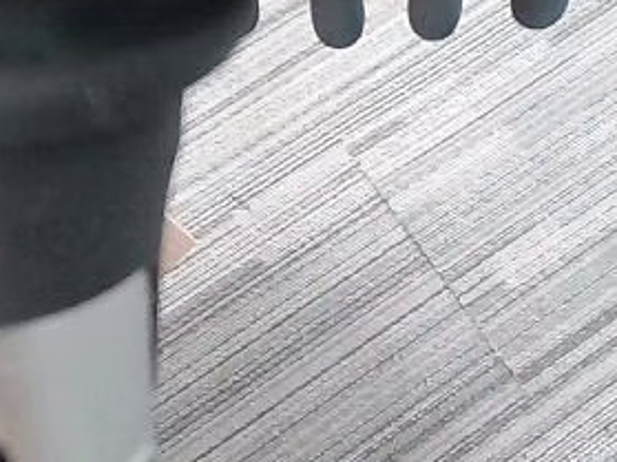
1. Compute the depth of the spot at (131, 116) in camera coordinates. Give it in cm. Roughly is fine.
About 6 cm.
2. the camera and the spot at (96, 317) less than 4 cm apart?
no
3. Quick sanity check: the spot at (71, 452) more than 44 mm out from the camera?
yes
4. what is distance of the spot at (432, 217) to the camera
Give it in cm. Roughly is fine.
58 cm from the camera.
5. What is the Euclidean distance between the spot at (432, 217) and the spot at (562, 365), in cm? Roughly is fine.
They're about 15 cm apart.
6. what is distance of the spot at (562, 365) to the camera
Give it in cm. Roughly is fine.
About 52 cm from the camera.
